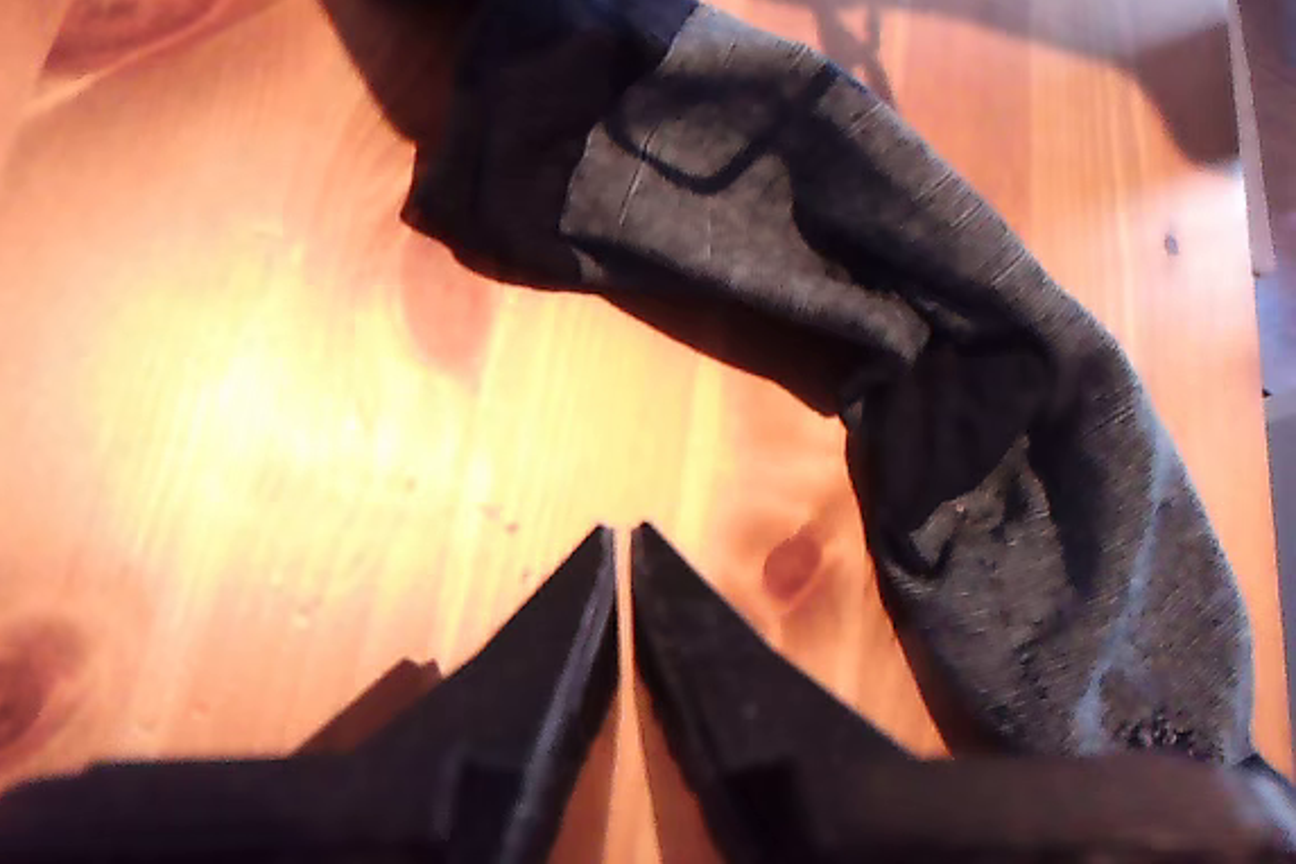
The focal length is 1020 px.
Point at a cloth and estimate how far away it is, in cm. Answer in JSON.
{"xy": [645, 141], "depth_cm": 20.9}
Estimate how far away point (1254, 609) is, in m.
0.272
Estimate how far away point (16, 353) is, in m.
0.173
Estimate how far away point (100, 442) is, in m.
0.174
